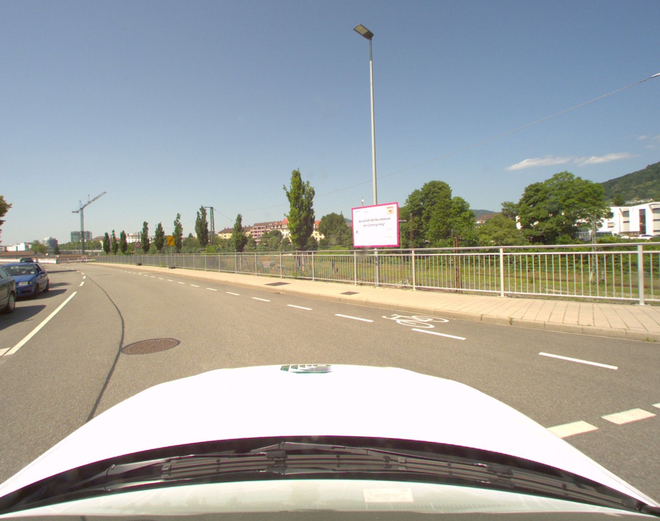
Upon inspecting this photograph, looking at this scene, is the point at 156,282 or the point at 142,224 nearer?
the point at 156,282

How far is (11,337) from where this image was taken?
222 inches

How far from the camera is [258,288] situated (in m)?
13.0

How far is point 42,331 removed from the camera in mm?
6096

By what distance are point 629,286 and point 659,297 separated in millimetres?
499

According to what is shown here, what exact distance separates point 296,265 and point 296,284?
2.06 m

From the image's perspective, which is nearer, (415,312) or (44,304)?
(415,312)

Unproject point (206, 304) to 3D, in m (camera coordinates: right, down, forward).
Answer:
(-3.69, 1.28, 8.97)

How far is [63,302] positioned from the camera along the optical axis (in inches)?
385

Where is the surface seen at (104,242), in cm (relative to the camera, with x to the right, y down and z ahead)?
(-4717, -359, 6071)

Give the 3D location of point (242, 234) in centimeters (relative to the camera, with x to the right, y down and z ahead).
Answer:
(-621, -181, 2126)

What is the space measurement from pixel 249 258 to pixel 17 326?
11648 mm

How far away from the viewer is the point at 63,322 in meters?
6.90

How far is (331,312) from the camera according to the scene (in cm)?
777

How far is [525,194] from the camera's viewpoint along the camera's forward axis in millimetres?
77758

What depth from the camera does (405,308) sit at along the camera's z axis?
7950mm

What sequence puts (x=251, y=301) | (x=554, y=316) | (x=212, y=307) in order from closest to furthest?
(x=554, y=316) → (x=212, y=307) → (x=251, y=301)

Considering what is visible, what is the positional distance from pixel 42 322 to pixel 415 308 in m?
8.97

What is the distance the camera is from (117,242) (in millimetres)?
55927

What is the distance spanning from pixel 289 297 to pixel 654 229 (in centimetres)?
11445

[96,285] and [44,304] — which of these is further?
[96,285]

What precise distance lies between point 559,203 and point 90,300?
273ft

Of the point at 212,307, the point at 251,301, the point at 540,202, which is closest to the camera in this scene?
the point at 212,307
